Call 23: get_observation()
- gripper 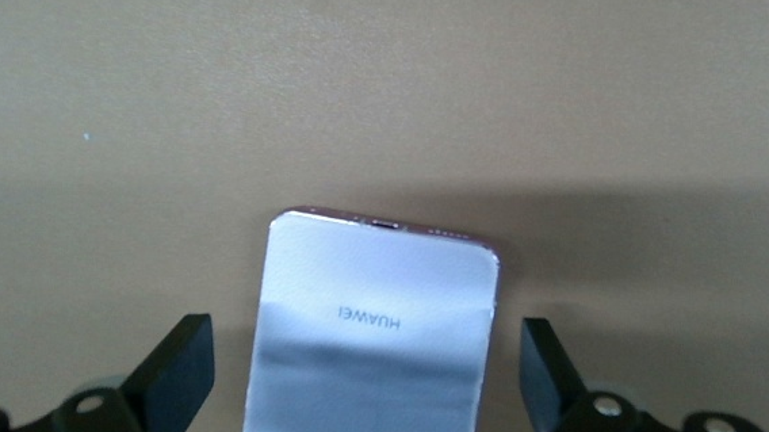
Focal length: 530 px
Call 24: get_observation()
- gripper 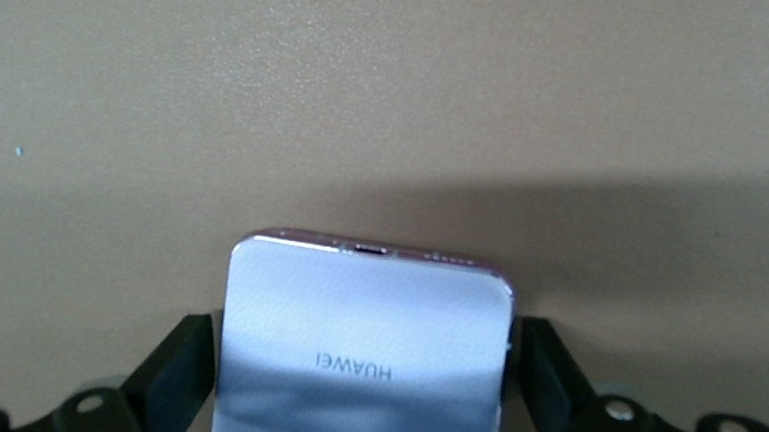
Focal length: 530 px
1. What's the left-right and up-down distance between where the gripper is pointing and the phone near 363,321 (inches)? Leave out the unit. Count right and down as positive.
0.0, -0.7
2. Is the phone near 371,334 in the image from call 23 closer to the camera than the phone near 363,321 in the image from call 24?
nope
